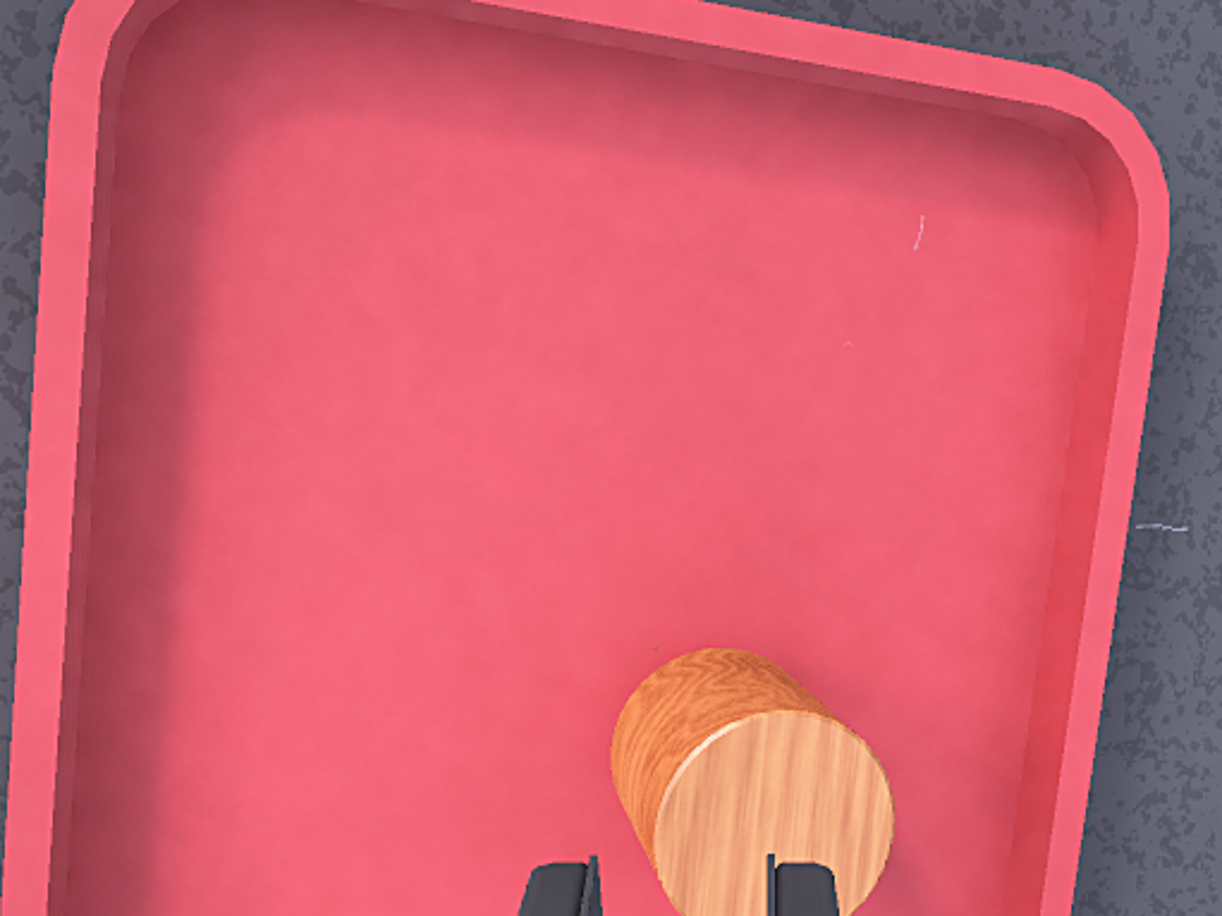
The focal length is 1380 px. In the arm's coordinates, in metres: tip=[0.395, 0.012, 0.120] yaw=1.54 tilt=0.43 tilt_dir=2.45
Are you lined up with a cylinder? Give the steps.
Cylinder: at (747, 790)
Going straight down, the gripper lands at: (576, 688)
Offset right in the image ≈ 0.017 m
Offset up in the image ≈ -0.005 m
Image right, in the arm's axes = (cos(yaw), sin(yaw)) = (cos(1.54), sin(1.54)) = (0.031, 1.000)
Image up, in the arm's axes = (-sin(yaw), cos(yaw)) = (-1.000, 0.031)
Move = offset right × image right + offset up × image up = 0.017 × (0.031, 1.000) + (-0.005) × (-1.000, 0.031) = (0.006, 0.017) m
Target = tip + move = (0.395, 0.012) + (0.006, 0.017) = (0.401, 0.029) m
Distance to move = √(0.006² + 0.017²) = 0.018 m
Lined up (within 0.02 m)? 0.018 < 0.02, so yes
